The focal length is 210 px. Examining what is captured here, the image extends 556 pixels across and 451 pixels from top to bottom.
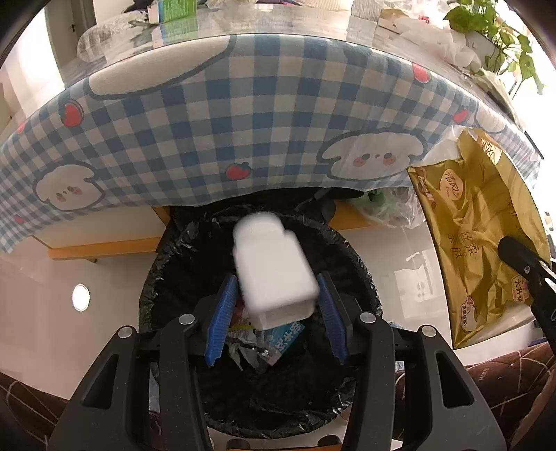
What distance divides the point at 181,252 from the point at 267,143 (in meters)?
0.166

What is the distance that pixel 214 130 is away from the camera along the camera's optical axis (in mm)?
140

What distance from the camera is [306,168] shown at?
19.8 centimetres

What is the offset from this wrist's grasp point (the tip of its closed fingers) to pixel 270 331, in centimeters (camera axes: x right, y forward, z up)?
(-1.1, 26.1, -17.2)

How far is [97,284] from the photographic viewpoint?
43.3 centimetres

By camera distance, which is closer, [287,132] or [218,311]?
[218,311]

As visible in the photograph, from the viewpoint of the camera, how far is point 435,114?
136mm

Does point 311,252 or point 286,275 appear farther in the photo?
point 311,252

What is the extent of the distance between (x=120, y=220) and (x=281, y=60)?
31.7 cm

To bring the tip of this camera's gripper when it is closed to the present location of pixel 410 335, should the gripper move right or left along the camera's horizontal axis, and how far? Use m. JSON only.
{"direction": "right", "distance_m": 0.055}

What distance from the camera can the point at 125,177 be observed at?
0.157 m

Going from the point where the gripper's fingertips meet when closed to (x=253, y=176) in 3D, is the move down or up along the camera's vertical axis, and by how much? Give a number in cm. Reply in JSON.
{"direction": "up", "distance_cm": 8.3}

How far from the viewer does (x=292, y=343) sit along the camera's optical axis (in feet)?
1.256

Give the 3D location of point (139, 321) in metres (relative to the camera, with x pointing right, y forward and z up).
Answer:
(-0.158, 0.193, -0.108)

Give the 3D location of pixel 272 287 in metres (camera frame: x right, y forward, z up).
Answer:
(-0.002, 0.095, -0.027)

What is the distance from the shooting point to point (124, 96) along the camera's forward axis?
0.093m

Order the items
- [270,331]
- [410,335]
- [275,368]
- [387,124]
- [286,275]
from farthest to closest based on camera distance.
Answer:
[270,331], [275,368], [387,124], [286,275], [410,335]

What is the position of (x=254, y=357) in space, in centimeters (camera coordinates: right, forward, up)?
(-4.1, 35.9, -25.1)

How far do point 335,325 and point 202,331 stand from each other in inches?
2.06

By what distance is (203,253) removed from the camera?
266mm

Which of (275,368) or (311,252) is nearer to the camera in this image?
(311,252)

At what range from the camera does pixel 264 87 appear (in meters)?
0.117

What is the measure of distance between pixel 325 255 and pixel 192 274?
0.181 meters

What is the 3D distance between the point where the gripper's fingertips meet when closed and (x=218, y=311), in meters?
0.054

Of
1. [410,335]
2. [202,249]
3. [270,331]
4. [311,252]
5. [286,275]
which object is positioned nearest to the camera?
[410,335]

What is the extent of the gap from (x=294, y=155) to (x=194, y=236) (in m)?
0.150

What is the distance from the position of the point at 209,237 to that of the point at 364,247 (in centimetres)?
43.9
